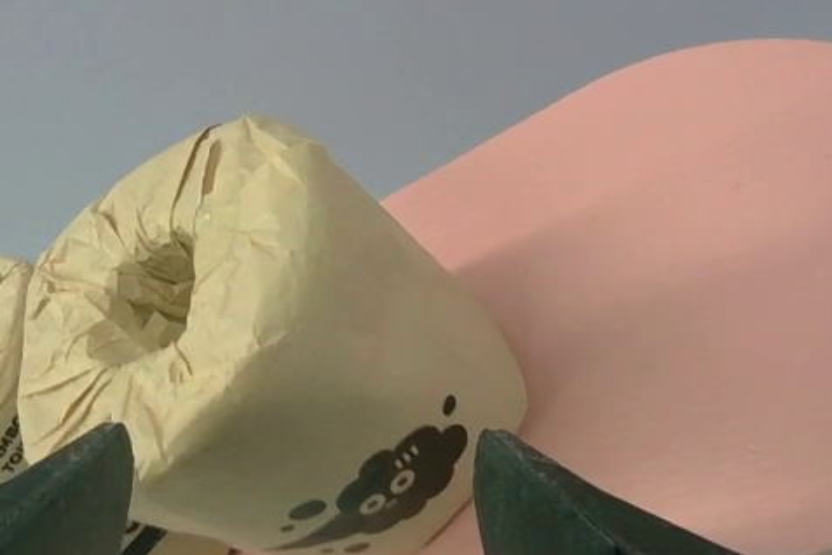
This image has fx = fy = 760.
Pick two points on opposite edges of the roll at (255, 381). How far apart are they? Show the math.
Real size ≈ 14.2 cm
Edges: (85, 211), (421, 547)
Apparent size = sqrt((421 - 85)^2 + (547 - 211)^2) = 475 px
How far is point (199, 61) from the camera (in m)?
0.43
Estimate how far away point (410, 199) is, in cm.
31.4
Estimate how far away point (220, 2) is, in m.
0.40
